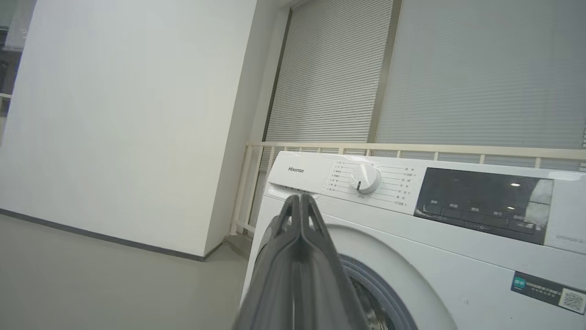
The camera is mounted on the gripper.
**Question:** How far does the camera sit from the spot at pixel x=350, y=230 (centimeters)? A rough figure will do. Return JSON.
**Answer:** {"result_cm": 41}

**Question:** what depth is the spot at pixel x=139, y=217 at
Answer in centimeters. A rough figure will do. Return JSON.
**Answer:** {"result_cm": 157}

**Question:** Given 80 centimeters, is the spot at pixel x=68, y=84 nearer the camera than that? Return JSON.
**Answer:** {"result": false}

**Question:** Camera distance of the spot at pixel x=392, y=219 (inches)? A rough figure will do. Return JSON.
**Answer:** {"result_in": 14}

